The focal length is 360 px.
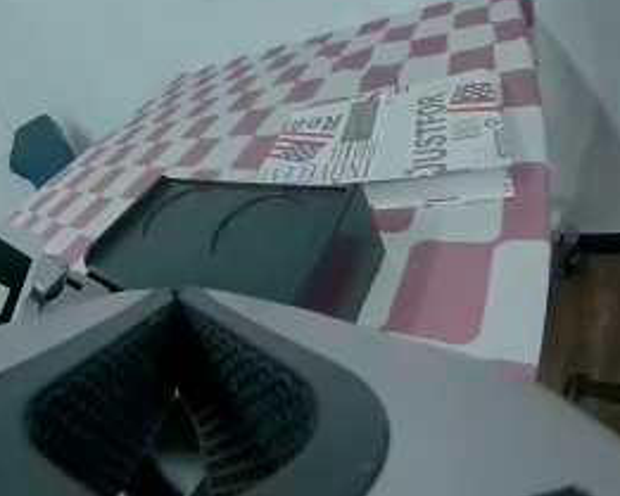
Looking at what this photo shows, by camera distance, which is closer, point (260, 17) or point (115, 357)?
point (115, 357)

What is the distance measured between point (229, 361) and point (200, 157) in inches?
20.71

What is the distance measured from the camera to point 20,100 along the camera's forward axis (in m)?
1.718

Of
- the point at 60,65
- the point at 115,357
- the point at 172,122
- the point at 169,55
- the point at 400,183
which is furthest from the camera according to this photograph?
the point at 60,65

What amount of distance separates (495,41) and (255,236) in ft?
1.515

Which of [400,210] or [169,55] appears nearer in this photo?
[400,210]

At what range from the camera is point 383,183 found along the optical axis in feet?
1.126

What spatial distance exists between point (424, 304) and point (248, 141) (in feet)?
1.247

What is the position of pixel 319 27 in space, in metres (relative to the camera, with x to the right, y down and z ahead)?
(0.053, -0.516, 0.773)

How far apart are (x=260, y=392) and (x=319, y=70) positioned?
0.666 meters

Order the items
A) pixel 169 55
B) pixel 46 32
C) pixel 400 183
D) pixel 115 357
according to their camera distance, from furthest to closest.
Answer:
1. pixel 46 32
2. pixel 169 55
3. pixel 400 183
4. pixel 115 357

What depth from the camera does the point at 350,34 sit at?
71.5cm

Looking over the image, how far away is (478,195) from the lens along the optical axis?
32.6 centimetres

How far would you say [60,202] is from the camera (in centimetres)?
64.8

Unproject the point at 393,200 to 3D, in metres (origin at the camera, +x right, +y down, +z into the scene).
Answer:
(0.079, -0.042, 0.356)

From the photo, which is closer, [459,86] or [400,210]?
[400,210]

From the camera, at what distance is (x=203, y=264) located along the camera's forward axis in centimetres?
29.2

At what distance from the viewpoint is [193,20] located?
85.9 centimetres

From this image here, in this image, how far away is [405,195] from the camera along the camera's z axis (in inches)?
13.75

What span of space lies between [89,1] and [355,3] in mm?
989

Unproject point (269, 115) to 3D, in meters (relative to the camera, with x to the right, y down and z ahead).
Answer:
(-0.061, -0.222, 0.587)

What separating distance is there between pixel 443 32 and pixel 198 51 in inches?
29.13

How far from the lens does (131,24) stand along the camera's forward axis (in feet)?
3.086
